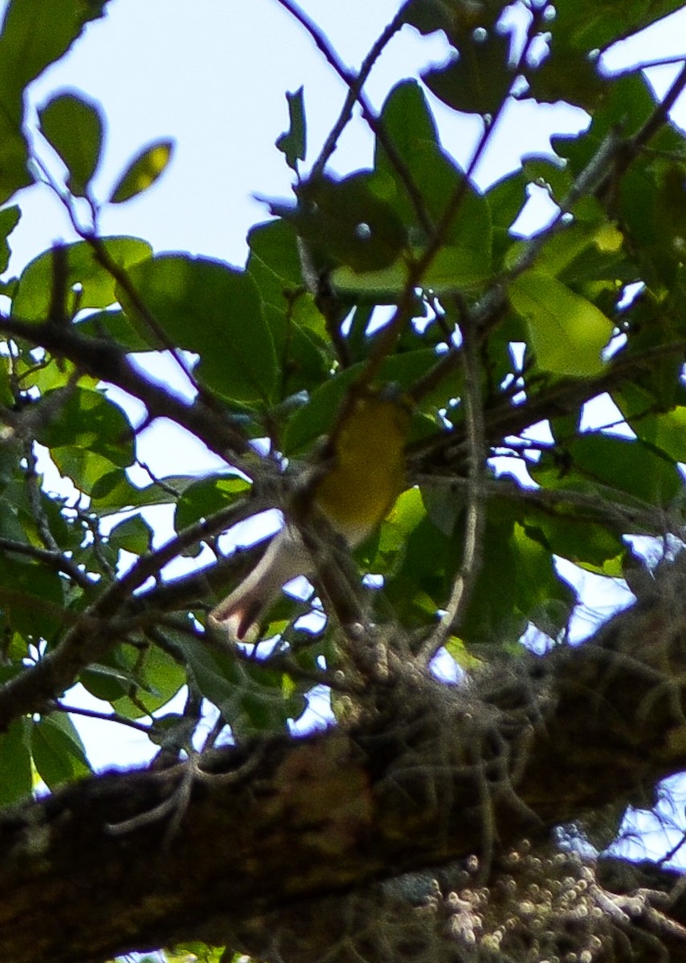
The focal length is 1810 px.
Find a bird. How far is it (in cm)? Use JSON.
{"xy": [332, 495], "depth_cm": 76.7}
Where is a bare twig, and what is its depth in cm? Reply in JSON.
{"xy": [474, 501], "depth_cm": 66.5}
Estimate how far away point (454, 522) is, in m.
0.800
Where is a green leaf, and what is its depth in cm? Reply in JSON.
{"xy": [430, 179], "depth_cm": 70.0}
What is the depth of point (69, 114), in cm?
61.6
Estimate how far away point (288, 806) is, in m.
0.666
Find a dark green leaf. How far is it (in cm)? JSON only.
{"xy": [210, 322], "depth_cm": 71.8}
